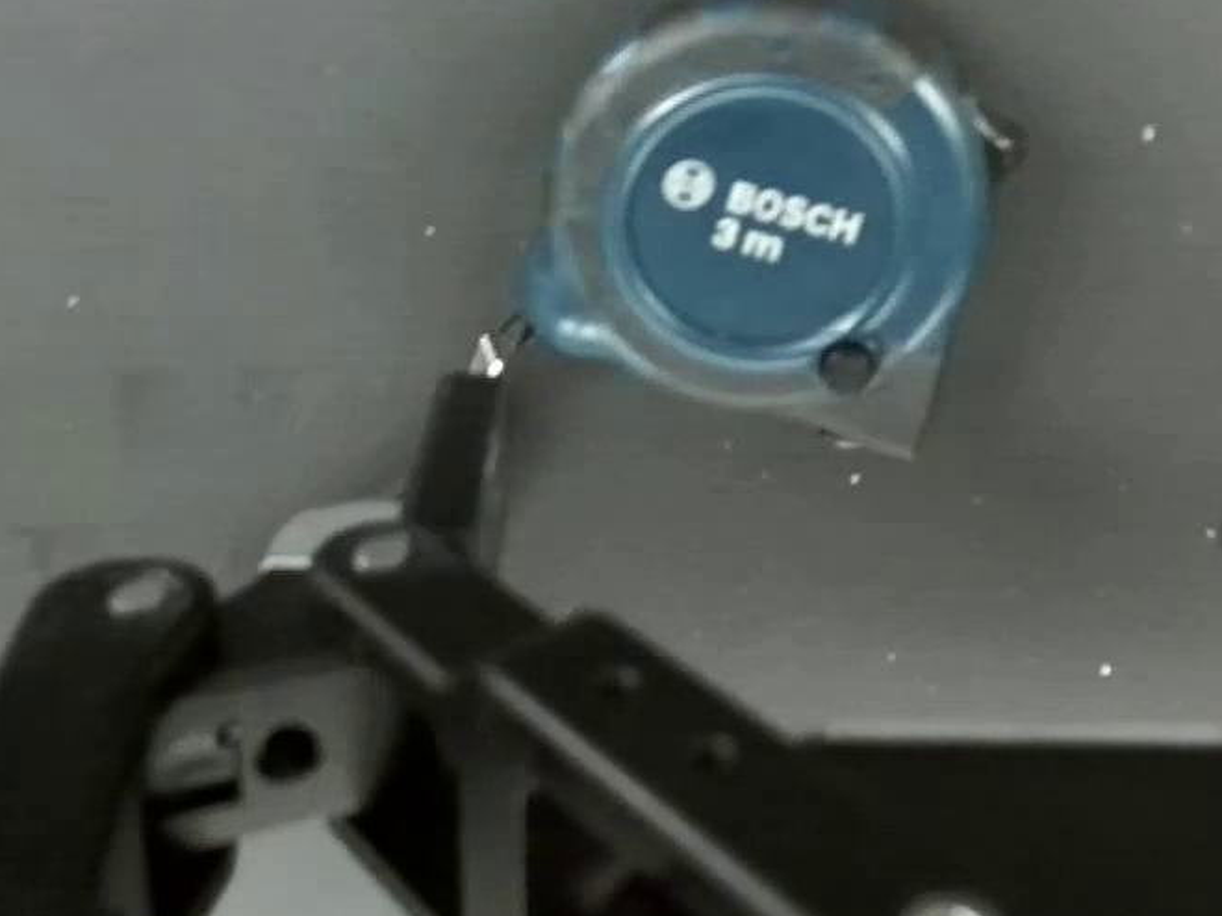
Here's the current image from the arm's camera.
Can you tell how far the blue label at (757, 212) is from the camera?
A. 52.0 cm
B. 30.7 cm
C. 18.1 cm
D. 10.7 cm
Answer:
C
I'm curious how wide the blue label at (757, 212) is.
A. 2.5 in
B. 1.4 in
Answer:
B
